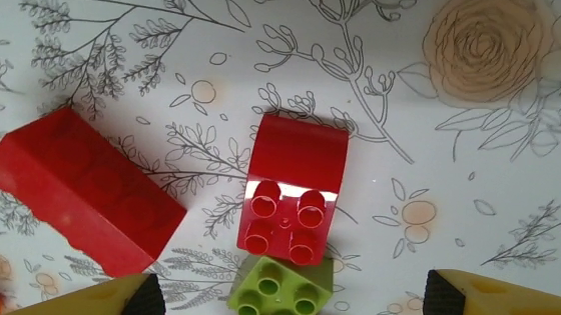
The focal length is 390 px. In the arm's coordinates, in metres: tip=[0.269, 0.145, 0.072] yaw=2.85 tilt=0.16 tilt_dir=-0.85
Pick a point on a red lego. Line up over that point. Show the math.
Red lego: pixel (297, 201)
Where the gripper would land: (308, 206)
Error right in the picture ≈ -0.004 m
Error up in the picture ≈ 0.000 m
Picture right, in the arm's axes = (cos(yaw), sin(yaw)) = (cos(2.85), sin(2.85)) = (-0.958, 0.287)
Picture up, in the arm's axes = (-sin(yaw), cos(yaw)) = (-0.287, -0.958)
Move = error right · picture right + error up · picture up = -0.004 · (-0.958, 0.287) + 0.000 · (-0.287, -0.958) = (0.004, -0.001) m
New position = tip + move = (0.269, 0.145) + (0.004, -0.001) = (0.273, 0.144) m
Distance to move = √(0.004² + (-0.001)²) = 0.004 m
Lined up to begin with (within 0.02 m)? 0.004 < 0.02, so yes
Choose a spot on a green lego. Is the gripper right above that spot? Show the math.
Green lego: pixel (282, 296)
Where the gripper would land: (308, 206)
Error right in the picture ≈ -0.010 m
Error up in the picture ≈ -0.043 m
Picture right, in the arm's axes = (cos(yaw), sin(yaw)) = (cos(2.85), sin(2.85)) = (-0.958, 0.287)
Picture up, in the arm's axes = (-sin(yaw), cos(yaw)) = (-0.287, -0.958)
Move = error right · picture right + error up · picture up = -0.010 · (-0.958, 0.287) + (-0.043) · (-0.287, -0.958) = (0.022, 0.038) m
New position = tip + move = (0.269, 0.145) + (0.022, 0.038) = (0.291, 0.183) m
Distance to move = √(0.022² + 0.038²) = 0.044 m
Lined up (within 0.02 m)? 0.044 ≥ 0.02, so no
